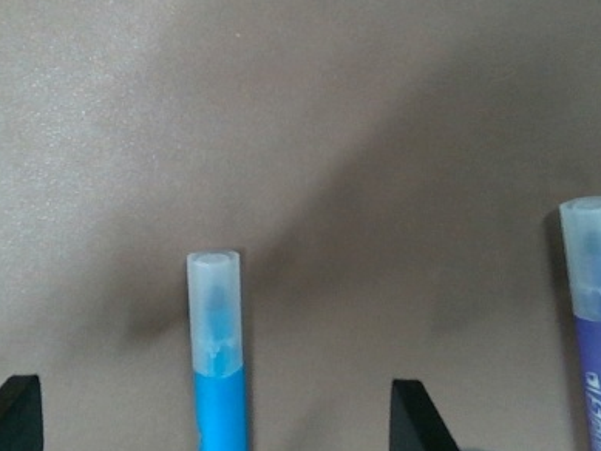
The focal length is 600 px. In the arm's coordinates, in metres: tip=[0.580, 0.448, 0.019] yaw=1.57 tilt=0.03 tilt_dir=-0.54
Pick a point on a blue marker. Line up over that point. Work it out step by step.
Blue marker: pixel (589, 220)
Going straight down, the gripper lands at: (225, 369)
Gap right in the picture ≈ 0.107 m
Gap up in the picture ≈ 0.044 m
Picture right, in the arm's axes = (cos(yaw), sin(yaw)) = (cos(1.57), sin(1.57)) = (0.001, 1.000)
Picture up, in the arm's axes = (-sin(yaw), cos(yaw)) = (-1.000, 0.001)
Move = gap right × picture right + gap up × picture up = 0.107 × (0.001, 1.000) + 0.044 × (-1.000, 0.001) = (-0.044, 0.107) m
Target = tip + move = (0.580, 0.448) + (-0.044, 0.107) = (0.536, 0.555) m
Distance to move = √((-0.044)² + 0.107²) = 0.116 m
Lined up to begin with (within 0.02 m)? 0.116 ≥ 0.02, so no
